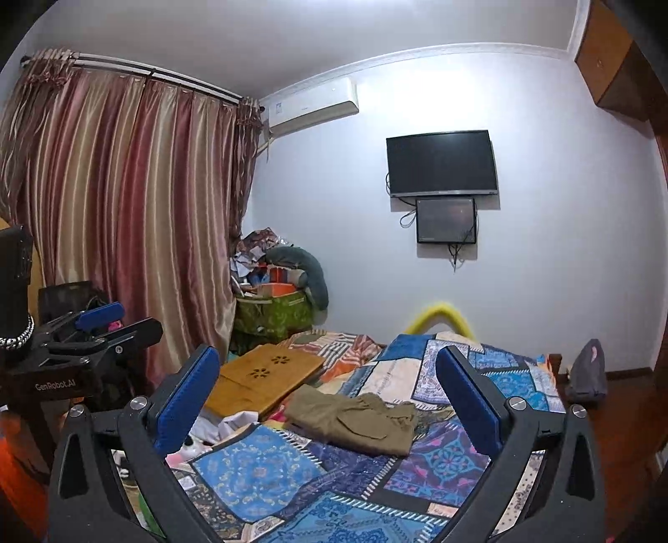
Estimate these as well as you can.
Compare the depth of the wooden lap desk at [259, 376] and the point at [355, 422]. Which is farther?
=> the wooden lap desk
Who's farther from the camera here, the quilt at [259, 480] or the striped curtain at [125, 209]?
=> the striped curtain
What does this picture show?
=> A bedroom seen from between two gripper fingers, with a colourful patchwork cover on the bed, a long striped curtain, and two dark screens on a white wall.
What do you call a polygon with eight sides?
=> An octagon
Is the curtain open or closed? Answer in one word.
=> Closed
